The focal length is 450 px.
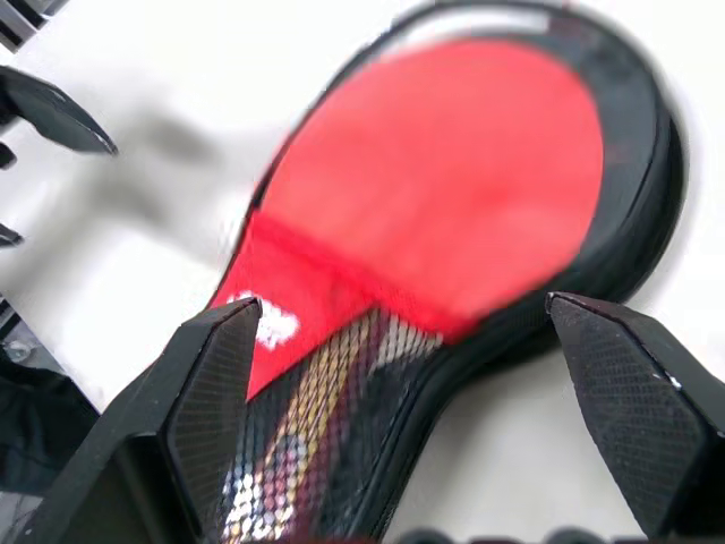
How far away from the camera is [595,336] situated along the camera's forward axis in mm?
85

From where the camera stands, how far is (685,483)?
0.205 feet

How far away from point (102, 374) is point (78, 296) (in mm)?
64

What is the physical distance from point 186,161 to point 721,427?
0.991 ft

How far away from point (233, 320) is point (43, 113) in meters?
0.182

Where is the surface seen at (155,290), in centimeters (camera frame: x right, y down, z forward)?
(-11.5, 1.1, 25.6)

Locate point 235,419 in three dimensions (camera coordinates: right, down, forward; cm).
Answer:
(-2.3, 2.8, 8.6)

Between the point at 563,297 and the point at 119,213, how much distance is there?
0.946 ft

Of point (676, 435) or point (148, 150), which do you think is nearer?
point (676, 435)

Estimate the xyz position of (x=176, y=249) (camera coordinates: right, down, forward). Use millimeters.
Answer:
(-107, -13, 264)

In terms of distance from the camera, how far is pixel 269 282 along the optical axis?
175 mm

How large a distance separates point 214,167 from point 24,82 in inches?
4.07

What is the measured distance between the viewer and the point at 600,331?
3.27 inches

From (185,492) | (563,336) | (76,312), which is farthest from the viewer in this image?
(76,312)

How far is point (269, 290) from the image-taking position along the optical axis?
6.82 inches

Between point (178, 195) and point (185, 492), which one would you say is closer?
point (185, 492)

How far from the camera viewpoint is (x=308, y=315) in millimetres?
164

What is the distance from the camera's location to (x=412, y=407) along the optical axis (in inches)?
5.62

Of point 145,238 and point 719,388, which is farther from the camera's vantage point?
point 145,238

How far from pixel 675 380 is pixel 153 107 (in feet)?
1.198

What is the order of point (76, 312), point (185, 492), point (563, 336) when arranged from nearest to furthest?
1. point (185, 492)
2. point (563, 336)
3. point (76, 312)

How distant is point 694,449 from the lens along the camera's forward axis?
60 mm

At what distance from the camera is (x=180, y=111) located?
0.321 meters
